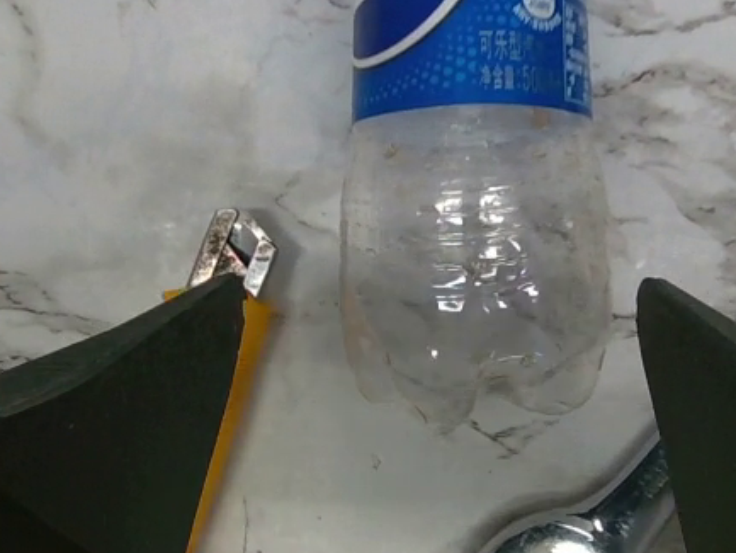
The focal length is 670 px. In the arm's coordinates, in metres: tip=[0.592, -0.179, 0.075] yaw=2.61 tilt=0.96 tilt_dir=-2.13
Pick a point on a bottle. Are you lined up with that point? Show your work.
Bottle: pixel (473, 233)
Where the gripper would land if it went straight down: (441, 287)
Offset right in the picture ≈ 0.007 m
Offset up in the picture ≈ 0.013 m
Picture right, in the arm's axes = (cos(yaw), sin(yaw)) = (cos(2.61), sin(2.61)) = (-0.862, 0.507)
Picture up, in the arm's axes = (-sin(yaw), cos(yaw)) = (-0.507, -0.862)
Move = offset right · picture right + offset up · picture up = 0.007 · (-0.862, 0.507) + 0.013 · (-0.507, -0.862) = (-0.013, -0.008) m
Target = tip + move = (0.592, -0.179) + (-0.013, -0.008) = (0.579, -0.187) m
Distance to move = √((-0.013)² + (-0.008)²) = 0.015 m
Lined up (within 0.02 m)? 0.015 < 0.02, so yes
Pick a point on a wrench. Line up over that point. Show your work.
Wrench: pixel (587, 548)
Where the gripper would land if it went straight down: (441, 287)
Offset right in the picture ≈ 0.040 m
Offset up in the picture ≈ -0.073 m
Picture right, in the arm's axes = (cos(yaw), sin(yaw)) = (cos(2.61), sin(2.61)) = (-0.862, 0.507)
Picture up, in the arm's axes = (-sin(yaw), cos(yaw)) = (-0.507, -0.862)
Move = offset right · picture right + offset up · picture up = 0.040 · (-0.862, 0.507) + (-0.073) · (-0.507, -0.862) = (0.003, 0.083) m
Target = tip + move = (0.592, -0.179) + (0.003, 0.083) = (0.595, -0.096) m
Distance to move = √(0.003² + 0.083²) = 0.083 m
Lined up before moving (within 0.02 m)? 0.083 ≥ 0.02, so no
